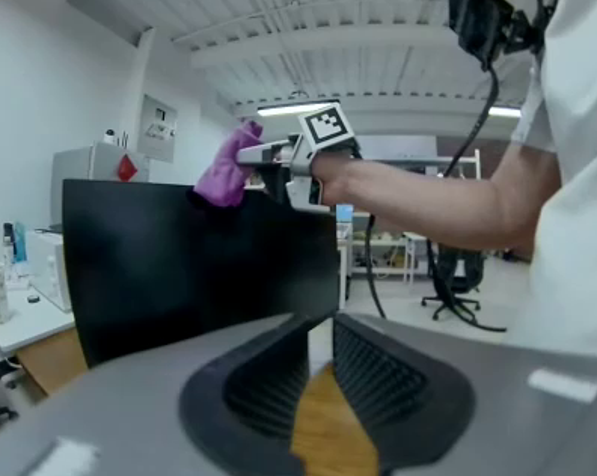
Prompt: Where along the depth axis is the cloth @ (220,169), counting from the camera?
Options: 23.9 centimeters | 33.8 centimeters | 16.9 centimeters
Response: 33.8 centimeters

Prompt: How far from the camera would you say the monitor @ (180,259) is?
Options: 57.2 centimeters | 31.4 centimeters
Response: 31.4 centimeters

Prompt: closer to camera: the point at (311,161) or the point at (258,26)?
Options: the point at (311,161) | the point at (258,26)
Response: the point at (311,161)

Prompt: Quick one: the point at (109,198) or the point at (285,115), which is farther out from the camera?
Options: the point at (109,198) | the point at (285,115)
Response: the point at (285,115)

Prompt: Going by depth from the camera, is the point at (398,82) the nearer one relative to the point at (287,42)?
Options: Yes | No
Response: No

